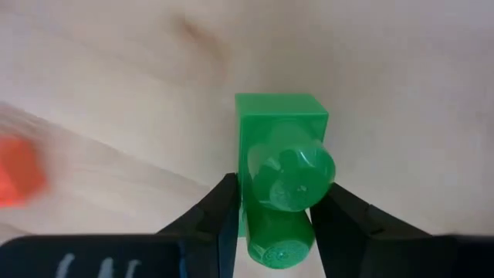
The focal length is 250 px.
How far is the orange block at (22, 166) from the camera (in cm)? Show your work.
Actual size: about 3.5 cm
Endpoints: (22, 139), (22, 202)
Size in pixels = 202 - 139 = 63 px
Depth = focal length * actual size / size in pixels = 250 * 3.5 / 63 = 13.9 cm
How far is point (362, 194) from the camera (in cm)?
13.1
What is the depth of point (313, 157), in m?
0.07
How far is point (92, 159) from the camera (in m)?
0.14
